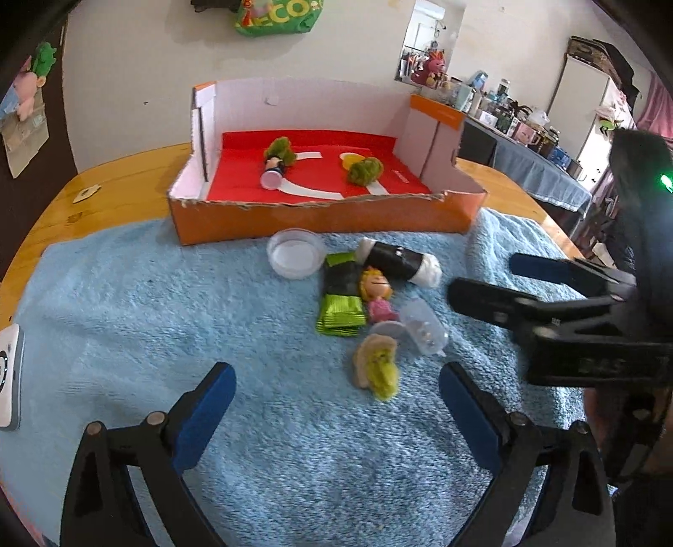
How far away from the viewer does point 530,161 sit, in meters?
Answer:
0.724 meters
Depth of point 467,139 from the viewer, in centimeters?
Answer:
75.8 centimeters
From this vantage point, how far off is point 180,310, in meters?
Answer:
0.145 meters
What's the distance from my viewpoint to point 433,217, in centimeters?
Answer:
21.4 centimeters
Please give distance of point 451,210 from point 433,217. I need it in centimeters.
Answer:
1.9 centimeters
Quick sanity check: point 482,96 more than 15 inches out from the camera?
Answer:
Yes
